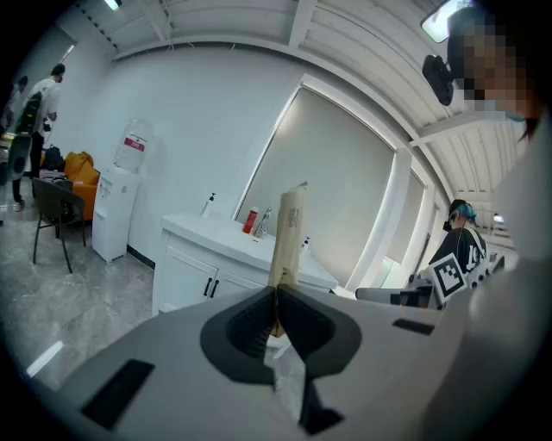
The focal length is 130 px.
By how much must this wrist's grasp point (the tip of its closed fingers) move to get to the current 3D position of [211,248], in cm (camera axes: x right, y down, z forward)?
(-30.7, 7.4, 45.1)

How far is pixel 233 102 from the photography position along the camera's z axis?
3.032 ft

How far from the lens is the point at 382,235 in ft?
4.353

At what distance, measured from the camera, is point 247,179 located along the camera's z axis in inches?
41.47

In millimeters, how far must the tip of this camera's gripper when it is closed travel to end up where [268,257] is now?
610

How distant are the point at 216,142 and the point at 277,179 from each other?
639 millimetres

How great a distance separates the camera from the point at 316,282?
664mm

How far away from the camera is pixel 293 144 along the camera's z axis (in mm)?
1208

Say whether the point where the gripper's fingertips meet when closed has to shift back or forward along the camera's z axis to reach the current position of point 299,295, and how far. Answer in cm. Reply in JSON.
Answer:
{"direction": "back", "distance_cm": 2.6}

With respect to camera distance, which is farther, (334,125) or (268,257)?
(334,125)

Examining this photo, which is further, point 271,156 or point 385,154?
point 385,154

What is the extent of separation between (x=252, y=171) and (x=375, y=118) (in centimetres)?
178.7

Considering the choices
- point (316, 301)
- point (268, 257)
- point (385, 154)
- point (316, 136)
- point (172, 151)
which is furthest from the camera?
point (385, 154)

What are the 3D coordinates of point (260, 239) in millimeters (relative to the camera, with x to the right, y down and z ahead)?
(-121, 148, 1012)

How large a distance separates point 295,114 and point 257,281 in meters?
1.604

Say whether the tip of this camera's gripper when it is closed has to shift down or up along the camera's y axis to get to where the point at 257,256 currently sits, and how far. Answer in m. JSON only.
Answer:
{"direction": "down", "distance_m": 0.120}

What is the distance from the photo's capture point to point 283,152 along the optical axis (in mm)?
1202

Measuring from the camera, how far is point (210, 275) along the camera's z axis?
0.583 meters

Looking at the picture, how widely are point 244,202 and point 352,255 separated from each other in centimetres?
140.3

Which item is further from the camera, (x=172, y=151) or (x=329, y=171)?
(x=329, y=171)

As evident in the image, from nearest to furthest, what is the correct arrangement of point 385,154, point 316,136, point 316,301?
point 316,301 → point 316,136 → point 385,154

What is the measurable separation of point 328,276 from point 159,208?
1456mm

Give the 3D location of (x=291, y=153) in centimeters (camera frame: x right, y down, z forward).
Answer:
(15.7, -68.0, 121.6)

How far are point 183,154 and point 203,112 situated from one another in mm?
446

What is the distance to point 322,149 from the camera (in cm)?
125.9

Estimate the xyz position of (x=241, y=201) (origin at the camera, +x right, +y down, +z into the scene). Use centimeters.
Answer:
(-32.2, -18.9, 118.9)

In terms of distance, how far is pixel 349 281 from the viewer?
148.7 centimetres
